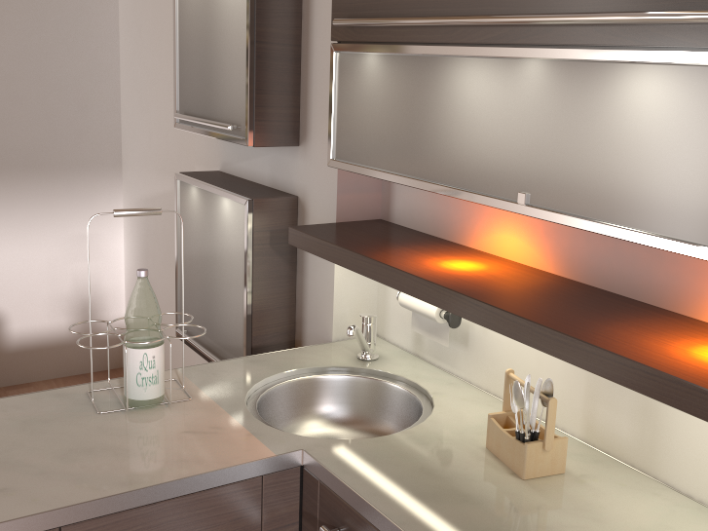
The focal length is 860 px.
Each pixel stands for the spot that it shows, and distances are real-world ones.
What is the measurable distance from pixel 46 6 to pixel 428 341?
9.44 feet

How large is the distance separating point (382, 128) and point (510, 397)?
2.12ft

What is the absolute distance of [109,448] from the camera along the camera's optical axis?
1814mm

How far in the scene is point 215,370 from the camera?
2.27 meters

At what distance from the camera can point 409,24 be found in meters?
1.73

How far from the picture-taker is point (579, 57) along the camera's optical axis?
1.39 m

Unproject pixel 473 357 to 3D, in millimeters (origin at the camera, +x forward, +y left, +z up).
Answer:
(2204, -307, -234)

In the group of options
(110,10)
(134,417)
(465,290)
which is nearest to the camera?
(465,290)

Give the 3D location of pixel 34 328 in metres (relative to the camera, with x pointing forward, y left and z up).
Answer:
(4.51, 1.63, -0.32)

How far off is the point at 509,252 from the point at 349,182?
578 mm

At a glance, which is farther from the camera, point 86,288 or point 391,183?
point 86,288

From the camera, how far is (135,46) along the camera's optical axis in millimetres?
4199

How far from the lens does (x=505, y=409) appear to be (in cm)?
186

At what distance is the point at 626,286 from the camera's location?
1753mm

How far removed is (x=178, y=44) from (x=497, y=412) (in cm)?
173

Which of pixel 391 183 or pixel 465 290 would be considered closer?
pixel 465 290

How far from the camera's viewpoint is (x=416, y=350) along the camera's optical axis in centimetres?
242

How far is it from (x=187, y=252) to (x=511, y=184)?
1.67 m

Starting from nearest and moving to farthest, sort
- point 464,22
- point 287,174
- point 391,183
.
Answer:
point 464,22 < point 391,183 < point 287,174

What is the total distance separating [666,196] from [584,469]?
2.37ft

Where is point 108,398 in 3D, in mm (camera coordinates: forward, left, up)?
(2067, 576, -313)

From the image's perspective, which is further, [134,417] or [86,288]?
[86,288]

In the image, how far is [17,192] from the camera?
4313 mm
